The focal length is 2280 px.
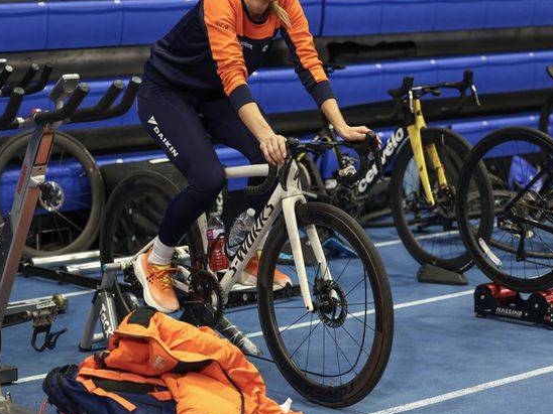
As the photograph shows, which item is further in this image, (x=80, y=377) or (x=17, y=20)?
(x=17, y=20)

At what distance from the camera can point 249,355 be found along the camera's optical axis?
9349mm

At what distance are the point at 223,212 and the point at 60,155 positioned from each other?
2.40m

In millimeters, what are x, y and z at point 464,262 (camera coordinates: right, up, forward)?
(991, -292, 12029)

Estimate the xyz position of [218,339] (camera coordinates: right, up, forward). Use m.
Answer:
(-0.19, -0.45, 7.63)

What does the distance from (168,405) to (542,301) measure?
346 centimetres

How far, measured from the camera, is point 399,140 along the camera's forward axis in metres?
12.7

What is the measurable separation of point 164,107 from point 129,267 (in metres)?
0.80

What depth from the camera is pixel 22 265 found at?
1273 cm

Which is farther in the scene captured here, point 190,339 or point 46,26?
point 46,26

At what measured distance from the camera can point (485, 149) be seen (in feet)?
36.2

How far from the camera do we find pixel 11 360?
381 inches

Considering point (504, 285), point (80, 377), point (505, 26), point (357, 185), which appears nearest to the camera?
point (80, 377)

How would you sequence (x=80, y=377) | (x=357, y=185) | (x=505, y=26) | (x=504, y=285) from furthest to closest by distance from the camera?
(x=505, y=26) → (x=357, y=185) → (x=504, y=285) → (x=80, y=377)

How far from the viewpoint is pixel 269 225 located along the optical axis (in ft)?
28.3

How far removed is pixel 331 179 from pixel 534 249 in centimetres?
344

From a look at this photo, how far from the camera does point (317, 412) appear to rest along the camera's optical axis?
8.24 m

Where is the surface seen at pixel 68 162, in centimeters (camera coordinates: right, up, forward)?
(-125, 27, 1373)

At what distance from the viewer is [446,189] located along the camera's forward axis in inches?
483

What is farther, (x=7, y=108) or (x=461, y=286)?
(x=461, y=286)

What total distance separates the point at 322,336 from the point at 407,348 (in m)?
0.38

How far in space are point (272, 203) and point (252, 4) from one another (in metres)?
0.80

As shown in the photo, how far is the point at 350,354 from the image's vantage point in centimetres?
945
